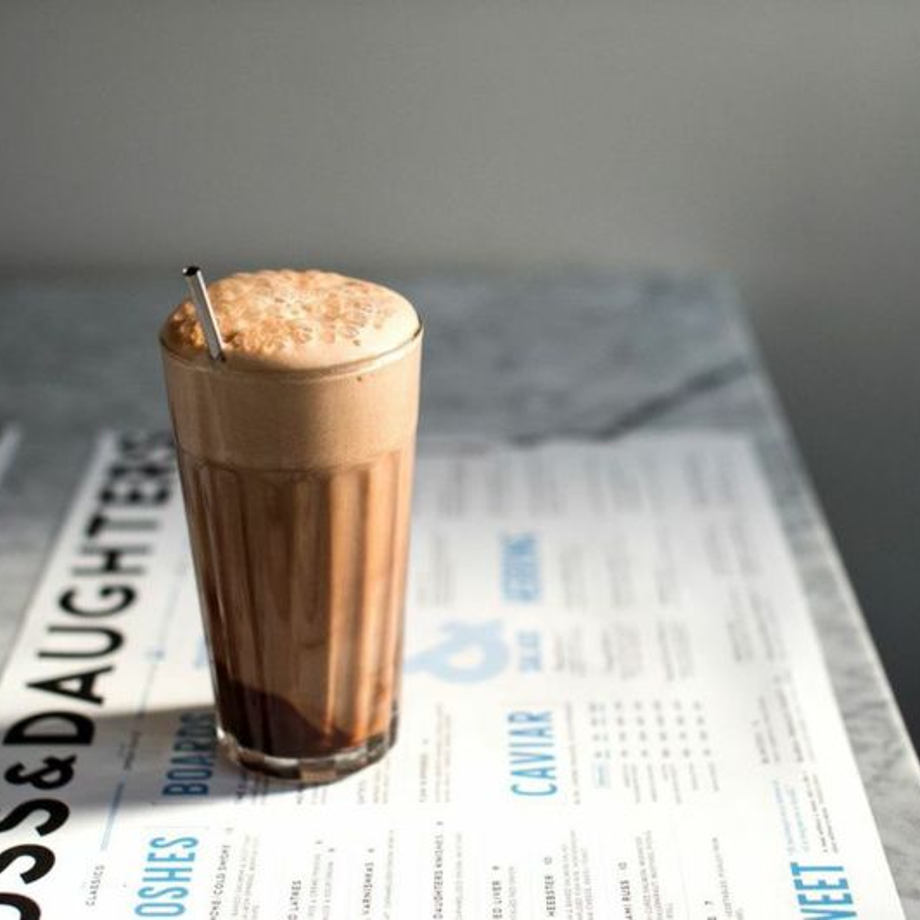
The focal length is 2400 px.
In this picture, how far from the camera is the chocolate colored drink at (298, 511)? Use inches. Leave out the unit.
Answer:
30.0
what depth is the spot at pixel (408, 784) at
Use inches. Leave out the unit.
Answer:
32.1
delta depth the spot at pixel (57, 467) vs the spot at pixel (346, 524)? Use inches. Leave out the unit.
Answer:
10.5
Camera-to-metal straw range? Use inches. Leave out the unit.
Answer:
28.9
